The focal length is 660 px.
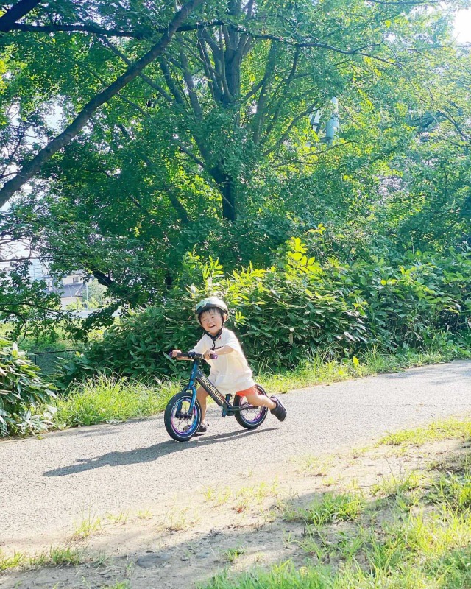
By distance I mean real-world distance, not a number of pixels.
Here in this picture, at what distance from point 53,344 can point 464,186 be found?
12054 millimetres

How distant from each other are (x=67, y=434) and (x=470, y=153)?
16.3 meters

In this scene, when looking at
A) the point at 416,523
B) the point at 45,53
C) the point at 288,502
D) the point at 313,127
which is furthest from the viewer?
the point at 313,127

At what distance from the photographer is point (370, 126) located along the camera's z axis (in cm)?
2016

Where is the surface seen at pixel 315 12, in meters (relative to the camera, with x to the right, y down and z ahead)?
(1.92, -6.77, 15.81)

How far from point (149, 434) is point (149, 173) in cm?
1241

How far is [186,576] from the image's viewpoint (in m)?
2.94

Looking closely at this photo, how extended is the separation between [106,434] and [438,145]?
696 inches

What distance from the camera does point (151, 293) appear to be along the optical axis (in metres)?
15.7

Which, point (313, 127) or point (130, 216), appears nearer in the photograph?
point (130, 216)

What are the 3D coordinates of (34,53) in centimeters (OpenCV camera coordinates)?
(-513, -616, 1680)

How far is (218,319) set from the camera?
623 centimetres

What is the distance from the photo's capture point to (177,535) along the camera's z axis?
3.49 m

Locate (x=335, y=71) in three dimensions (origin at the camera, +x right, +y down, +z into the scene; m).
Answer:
(2.49, -5.57, 16.44)

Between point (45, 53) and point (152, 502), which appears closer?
point (152, 502)

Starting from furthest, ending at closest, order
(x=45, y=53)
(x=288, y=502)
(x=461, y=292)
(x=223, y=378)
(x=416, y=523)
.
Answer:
1. (x=45, y=53)
2. (x=461, y=292)
3. (x=223, y=378)
4. (x=288, y=502)
5. (x=416, y=523)

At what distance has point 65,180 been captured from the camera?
60.2 feet

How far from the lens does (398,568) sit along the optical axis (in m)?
2.84

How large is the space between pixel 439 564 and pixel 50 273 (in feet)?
44.1

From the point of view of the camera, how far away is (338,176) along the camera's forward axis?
17766mm

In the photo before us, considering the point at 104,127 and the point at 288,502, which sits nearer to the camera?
the point at 288,502

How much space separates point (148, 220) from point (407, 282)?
798 cm

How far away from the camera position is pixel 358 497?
147 inches
